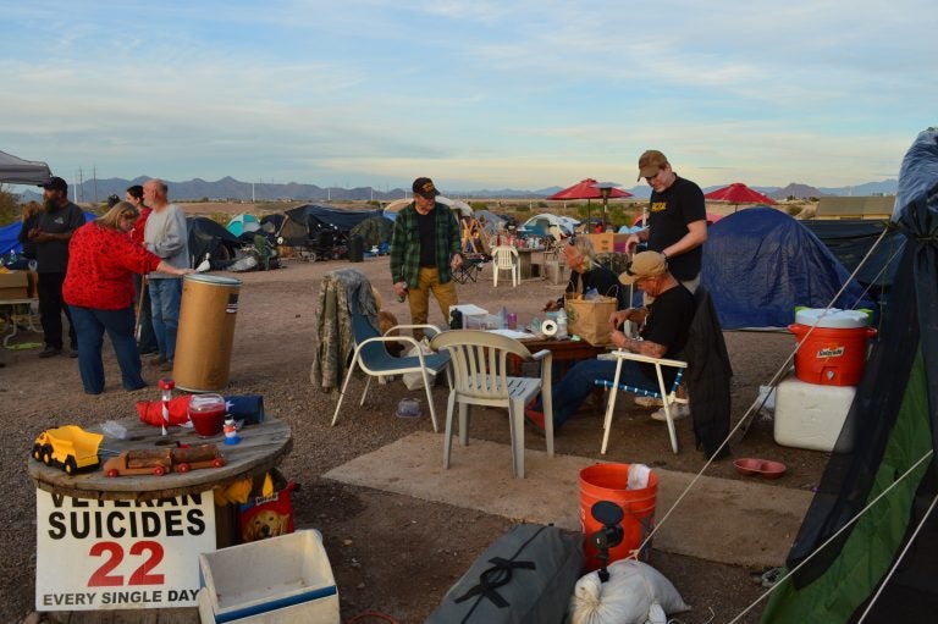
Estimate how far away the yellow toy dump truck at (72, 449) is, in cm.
304.7
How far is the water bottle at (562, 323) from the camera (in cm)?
572.7
